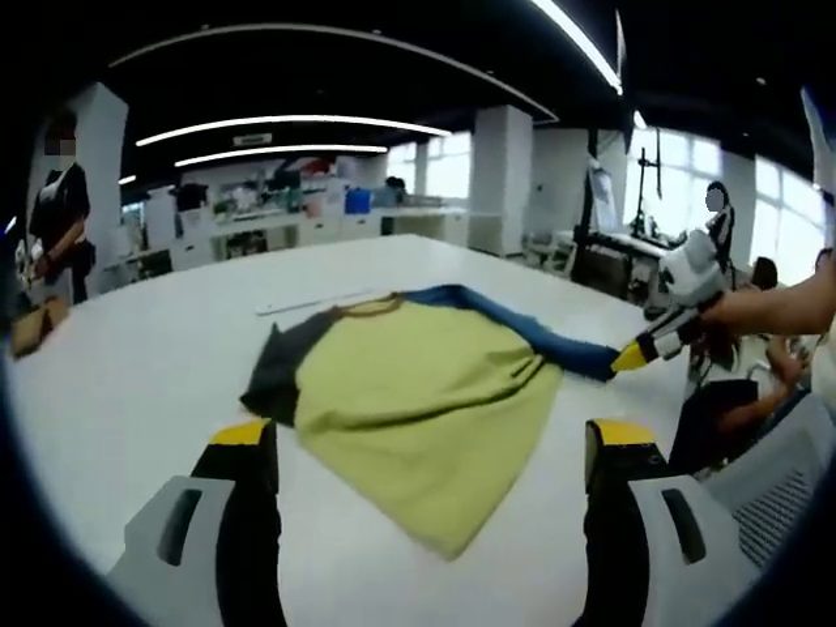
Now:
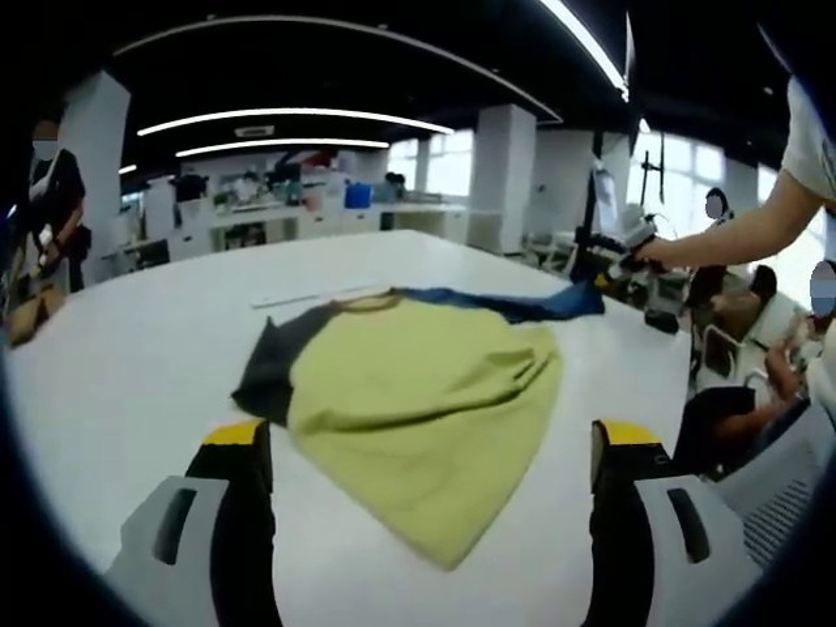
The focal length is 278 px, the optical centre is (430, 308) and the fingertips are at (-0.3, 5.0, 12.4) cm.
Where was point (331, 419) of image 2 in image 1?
[336, 419]
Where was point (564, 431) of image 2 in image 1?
[563, 426]
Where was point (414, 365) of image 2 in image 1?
[416, 365]
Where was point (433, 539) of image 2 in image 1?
[436, 531]
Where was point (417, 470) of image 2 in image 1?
[420, 466]
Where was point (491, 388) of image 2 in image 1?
[490, 386]
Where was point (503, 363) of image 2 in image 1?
[501, 362]
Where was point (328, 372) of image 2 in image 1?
[333, 375]
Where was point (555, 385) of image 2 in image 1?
[553, 382]
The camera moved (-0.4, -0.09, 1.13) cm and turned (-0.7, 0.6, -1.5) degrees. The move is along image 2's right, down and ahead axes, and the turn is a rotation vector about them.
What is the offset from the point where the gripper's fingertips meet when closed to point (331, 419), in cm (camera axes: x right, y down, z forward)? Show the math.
Same point in image 1: (336, 419)
Lens distortion: small
With the camera's turn undone = (336, 419) rotated by (0.7, -0.6, 1.5) degrees = (330, 413)
Shift in y = 413 - 419 = -6 px, too small to triangulate
Depth by eye ~ 22.8 cm
Right of the camera ~ -9.1 cm
Down from the camera ~ 10.2 cm
Offset = (right, down, depth) - fingertips = (-9.1, 10.2, 22.8) - (-0.3, 5.0, 12.4) = (-8.8, 5.2, 10.4) cm
Would the fingertips close on that exact spot? no
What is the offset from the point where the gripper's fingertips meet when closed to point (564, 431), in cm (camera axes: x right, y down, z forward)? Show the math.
Same point in image 1: (563, 426)
Lens distortion: too large to triangulate
Depth by eye ~ 23.1 cm
Right of the camera ~ 13.3 cm
Down from the camera ~ 12.2 cm
Offset = (right, down, depth) - fingertips = (13.3, 12.2, 23.1) - (-0.3, 5.0, 12.4) = (13.6, 7.2, 10.7) cm
Would the fingertips close on that exact spot? no
